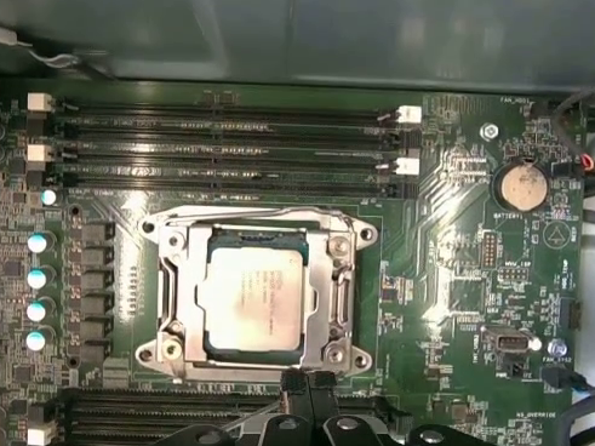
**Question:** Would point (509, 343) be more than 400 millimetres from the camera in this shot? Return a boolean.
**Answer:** False

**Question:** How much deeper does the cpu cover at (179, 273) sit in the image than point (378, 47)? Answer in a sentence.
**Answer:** Measured from the camera, the cpu cover at (179, 273) sits behind point (378, 47) by 42 millimetres.

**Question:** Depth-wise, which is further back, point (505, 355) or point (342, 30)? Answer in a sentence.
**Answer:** Given point (505, 355) and point (342, 30), the farther one from the lens is point (505, 355).

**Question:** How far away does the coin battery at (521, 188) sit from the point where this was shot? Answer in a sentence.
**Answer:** Seen from the camera, the coin battery at (521, 188) lies at a depth of 208 millimetres.

